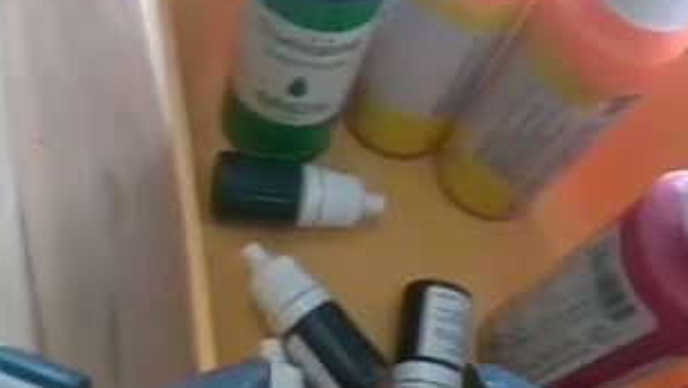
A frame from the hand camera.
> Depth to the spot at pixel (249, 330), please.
approximately 19.1 cm
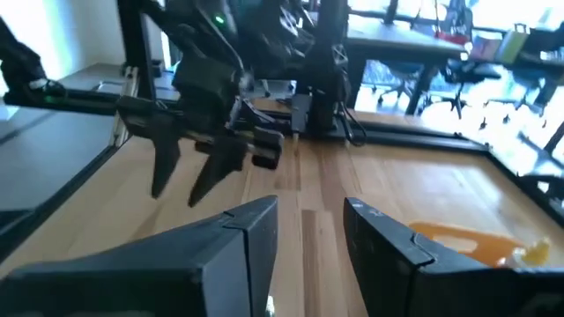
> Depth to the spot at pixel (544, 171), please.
approximately 52.2 cm
